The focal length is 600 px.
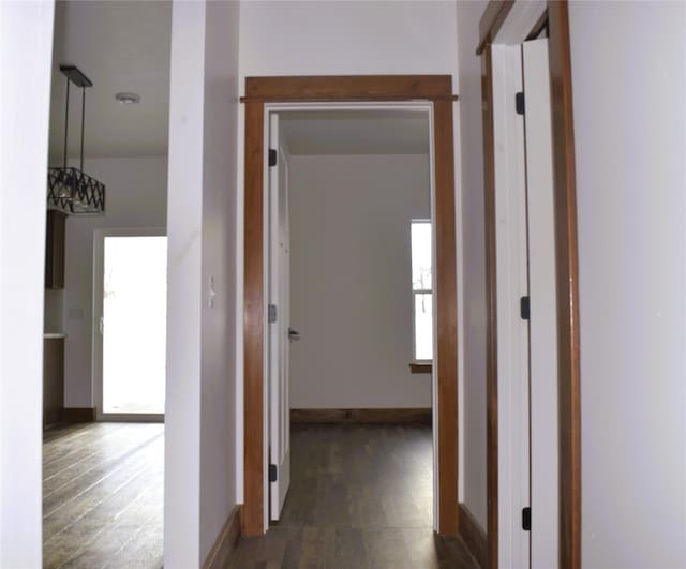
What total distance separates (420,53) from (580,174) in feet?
5.61

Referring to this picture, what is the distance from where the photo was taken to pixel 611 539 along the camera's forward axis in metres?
1.31

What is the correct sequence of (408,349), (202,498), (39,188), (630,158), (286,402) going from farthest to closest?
1. (408,349)
2. (286,402)
3. (202,498)
4. (630,158)
5. (39,188)

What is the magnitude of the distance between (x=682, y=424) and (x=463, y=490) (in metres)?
1.90

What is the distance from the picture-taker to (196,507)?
199 centimetres

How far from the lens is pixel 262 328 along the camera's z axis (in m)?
2.88

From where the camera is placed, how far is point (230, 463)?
270 cm

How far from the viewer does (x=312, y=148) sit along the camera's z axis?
582 cm

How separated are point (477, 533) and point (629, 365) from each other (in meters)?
1.52

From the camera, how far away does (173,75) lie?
6.82 ft

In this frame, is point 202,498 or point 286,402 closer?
point 202,498

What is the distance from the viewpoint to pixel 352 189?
6.11 meters

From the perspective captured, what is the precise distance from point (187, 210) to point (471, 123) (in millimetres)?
1342

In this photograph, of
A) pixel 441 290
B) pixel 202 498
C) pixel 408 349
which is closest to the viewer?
pixel 202 498

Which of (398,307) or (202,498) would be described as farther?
(398,307)

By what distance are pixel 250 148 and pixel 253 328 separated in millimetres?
861

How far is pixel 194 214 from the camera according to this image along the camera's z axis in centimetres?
204

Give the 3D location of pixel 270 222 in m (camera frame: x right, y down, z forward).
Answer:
(-0.36, -0.31, 3.03)

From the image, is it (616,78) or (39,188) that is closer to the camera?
(39,188)

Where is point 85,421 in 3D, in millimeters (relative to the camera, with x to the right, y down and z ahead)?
(-2573, 1369, 6031)

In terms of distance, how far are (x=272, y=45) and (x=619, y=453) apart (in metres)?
2.44

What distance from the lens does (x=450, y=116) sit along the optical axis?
114 inches

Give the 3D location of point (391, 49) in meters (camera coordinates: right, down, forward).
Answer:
(0.24, -1.15, 2.95)
